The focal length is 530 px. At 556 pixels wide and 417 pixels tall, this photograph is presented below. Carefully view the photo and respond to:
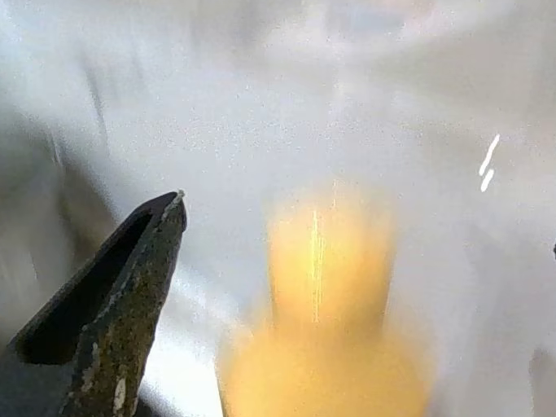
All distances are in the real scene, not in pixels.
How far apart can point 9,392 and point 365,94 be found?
0.25 meters

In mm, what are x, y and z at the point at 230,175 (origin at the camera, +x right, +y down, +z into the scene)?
(-31, -22, 363)

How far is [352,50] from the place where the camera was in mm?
281

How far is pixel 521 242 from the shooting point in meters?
0.25

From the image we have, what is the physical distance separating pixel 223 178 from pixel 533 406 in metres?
0.24

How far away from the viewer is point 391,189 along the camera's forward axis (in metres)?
0.29

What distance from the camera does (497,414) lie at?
28.3 cm

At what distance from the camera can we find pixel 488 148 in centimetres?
25.2

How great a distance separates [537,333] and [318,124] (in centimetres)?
16.3

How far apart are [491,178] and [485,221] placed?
0.02 meters

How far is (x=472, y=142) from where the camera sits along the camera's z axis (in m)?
0.26

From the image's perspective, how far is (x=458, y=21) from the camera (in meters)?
0.25

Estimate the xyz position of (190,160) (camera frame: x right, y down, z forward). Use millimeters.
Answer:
(-61, -33, 383)

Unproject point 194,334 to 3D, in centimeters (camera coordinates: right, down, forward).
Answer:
(-6.1, 9.5, 40.0)

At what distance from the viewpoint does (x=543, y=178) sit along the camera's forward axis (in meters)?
0.23

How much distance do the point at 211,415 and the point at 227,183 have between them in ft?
0.51

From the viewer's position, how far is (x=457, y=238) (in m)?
0.27

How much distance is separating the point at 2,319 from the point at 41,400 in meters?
0.35
